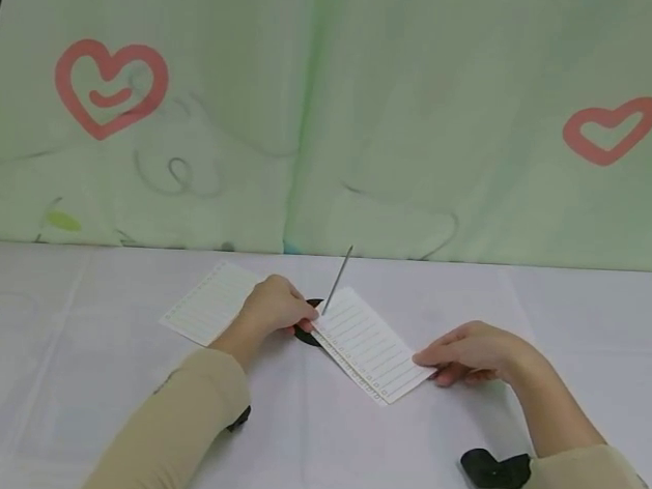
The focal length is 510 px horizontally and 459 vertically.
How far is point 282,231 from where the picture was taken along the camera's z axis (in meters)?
0.65

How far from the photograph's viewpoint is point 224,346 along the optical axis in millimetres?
428

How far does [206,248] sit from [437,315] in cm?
29.5

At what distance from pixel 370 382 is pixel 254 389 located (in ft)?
0.40

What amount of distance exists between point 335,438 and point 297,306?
146 millimetres

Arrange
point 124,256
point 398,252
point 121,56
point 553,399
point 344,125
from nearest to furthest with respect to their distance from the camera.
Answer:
1. point 553,399
2. point 121,56
3. point 344,125
4. point 124,256
5. point 398,252

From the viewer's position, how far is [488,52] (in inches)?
20.82

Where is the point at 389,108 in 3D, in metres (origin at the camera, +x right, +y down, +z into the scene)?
(0.060, -0.151, 0.551)

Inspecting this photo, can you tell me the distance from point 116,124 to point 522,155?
0.44 m

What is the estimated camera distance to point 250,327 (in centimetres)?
45.0

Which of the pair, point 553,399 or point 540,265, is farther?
point 540,265

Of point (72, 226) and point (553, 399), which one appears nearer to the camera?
point (553, 399)

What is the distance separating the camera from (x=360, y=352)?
55.2 cm

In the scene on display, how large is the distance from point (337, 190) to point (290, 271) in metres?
0.12

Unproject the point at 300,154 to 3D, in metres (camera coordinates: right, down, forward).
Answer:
(-0.030, -0.110, 0.575)

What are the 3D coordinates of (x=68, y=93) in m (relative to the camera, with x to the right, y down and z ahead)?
(-0.251, -0.168, 0.472)

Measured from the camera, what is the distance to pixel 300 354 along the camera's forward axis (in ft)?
1.79

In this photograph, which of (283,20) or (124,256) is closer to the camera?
(283,20)

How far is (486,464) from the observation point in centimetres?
46.0

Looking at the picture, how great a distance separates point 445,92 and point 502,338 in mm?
268

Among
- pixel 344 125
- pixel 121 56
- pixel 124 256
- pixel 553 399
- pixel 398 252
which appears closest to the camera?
pixel 553 399

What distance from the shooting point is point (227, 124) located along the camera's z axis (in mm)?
552

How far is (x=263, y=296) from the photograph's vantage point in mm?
508
